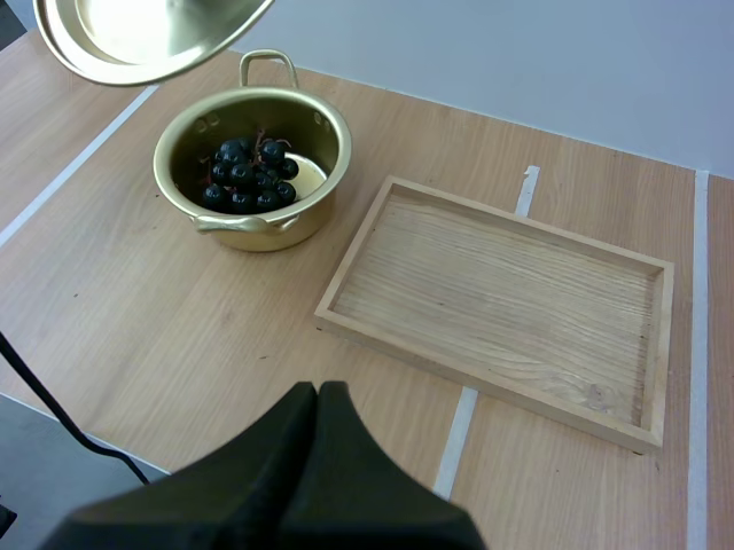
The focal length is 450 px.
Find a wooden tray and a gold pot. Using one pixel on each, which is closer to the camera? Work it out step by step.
Wooden tray: pixel (533, 314), depth ≈ 36.7 cm
Gold pot: pixel (289, 114), depth ≈ 42.7 cm
Depths: 36.7 < 42.7
Closer: wooden tray
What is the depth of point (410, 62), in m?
0.487
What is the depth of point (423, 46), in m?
0.466
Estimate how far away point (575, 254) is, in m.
0.396
